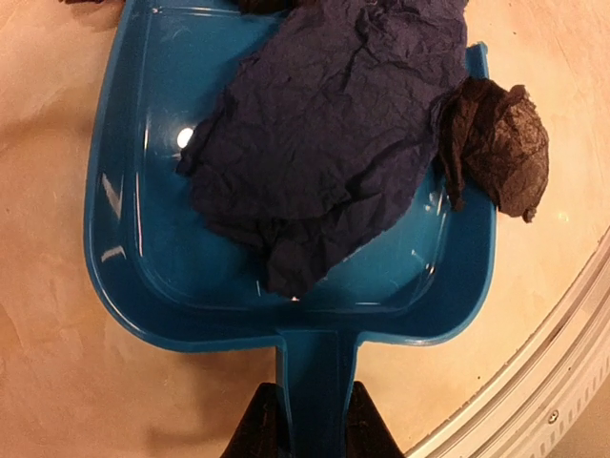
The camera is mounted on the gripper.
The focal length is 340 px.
distance from camera to the spot at pixel 412,386, in centimeters?
12.0 centimeters.
Need to know the nearer one: the spot at pixel 326,61 or the spot at pixel 385,293.
The spot at pixel 326,61.
From the camera, how far is the spot at pixel 370,178, in centimeters?
8.3 centimeters.
